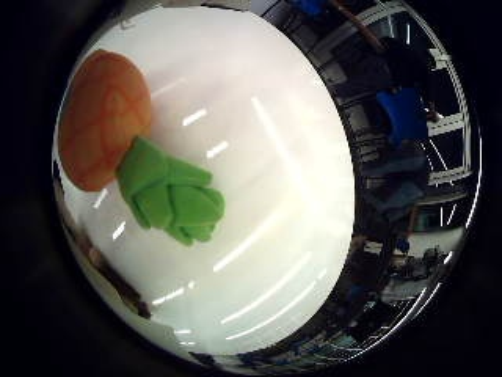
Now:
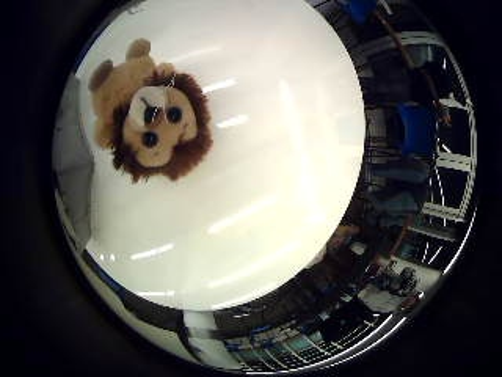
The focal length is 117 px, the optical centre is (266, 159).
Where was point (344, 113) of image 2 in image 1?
[315, 191]
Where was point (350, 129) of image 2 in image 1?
[330, 205]
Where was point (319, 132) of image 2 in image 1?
[266, 263]
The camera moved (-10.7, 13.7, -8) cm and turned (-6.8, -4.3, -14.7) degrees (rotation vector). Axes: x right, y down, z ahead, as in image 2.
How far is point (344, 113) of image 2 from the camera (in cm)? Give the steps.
Same point in image 1: (315, 191)
Lens distortion: too large to triangulate
Estimated depth ≈ 21.4 cm
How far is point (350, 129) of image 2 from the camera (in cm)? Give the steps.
Same point in image 1: (330, 205)
Lens distortion: too large to triangulate
Estimated depth ≈ 22.7 cm
